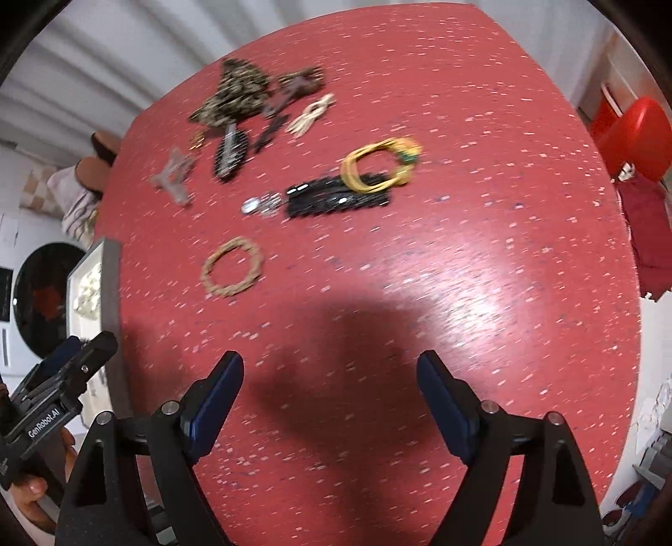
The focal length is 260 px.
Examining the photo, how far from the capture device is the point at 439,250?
15.7cm

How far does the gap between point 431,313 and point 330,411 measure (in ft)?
0.31

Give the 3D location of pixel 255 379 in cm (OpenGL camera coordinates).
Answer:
(-5.7, -7.1, -18.7)

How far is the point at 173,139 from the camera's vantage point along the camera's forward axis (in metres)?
0.28

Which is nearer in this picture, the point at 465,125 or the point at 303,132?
the point at 465,125

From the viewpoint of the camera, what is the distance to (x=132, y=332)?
0.824 ft

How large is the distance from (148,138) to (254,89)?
0.28 meters

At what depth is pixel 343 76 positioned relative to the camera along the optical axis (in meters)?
0.20

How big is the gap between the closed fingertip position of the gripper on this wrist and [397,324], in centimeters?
5.4

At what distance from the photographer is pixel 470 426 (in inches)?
2.48

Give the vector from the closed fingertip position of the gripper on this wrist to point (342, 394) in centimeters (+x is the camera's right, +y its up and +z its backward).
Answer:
(0.8, -3.6, -3.6)

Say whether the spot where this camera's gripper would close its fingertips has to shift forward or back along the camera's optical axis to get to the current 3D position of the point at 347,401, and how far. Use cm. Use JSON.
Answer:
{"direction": "forward", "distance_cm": 3.4}

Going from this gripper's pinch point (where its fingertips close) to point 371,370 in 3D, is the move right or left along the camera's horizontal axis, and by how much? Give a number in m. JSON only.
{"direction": "right", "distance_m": 0.027}

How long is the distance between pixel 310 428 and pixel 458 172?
215 mm

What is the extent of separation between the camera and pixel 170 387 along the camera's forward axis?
0.715 ft

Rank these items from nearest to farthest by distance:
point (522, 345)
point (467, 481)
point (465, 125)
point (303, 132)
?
point (467, 481) → point (522, 345) → point (465, 125) → point (303, 132)

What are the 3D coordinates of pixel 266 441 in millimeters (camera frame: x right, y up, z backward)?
(-50, -124, -178)

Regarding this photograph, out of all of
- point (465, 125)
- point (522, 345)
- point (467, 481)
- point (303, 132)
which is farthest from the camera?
point (303, 132)

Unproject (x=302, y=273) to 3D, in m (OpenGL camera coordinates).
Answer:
(-0.019, 0.010, -0.185)

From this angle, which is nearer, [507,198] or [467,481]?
[467,481]

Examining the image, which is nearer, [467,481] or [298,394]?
[467,481]

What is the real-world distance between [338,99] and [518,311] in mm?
233

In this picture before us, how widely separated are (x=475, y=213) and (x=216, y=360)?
23.1 centimetres

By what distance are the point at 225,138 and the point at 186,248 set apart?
12.2 centimetres

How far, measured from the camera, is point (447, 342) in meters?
0.15

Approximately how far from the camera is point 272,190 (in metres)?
0.20

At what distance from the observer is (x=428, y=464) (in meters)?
0.14
